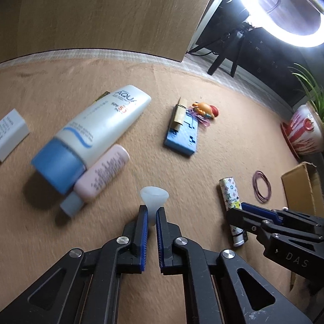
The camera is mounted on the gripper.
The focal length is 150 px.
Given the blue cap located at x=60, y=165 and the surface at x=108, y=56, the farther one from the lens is the surface at x=108, y=56.
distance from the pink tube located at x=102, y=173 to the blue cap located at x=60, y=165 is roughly 3.4 cm
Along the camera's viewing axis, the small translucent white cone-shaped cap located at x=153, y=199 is 11.7 cm out.
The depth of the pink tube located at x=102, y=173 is 11.3 cm.
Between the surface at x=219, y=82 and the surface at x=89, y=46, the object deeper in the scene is the surface at x=219, y=82.
